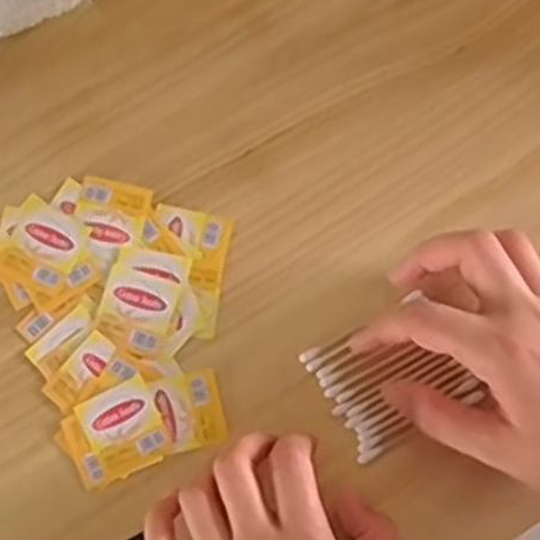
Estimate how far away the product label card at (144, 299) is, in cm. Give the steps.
Opposite edges: (142, 245), (142, 353)
Actual span ≈ 5.7 cm
Apparent span = 353 - 245 = 108 px
Focal length ≈ 900 px
Depth = focal length × actual span / apparent span = 900 × 5.7 / 108 = 47.5 cm
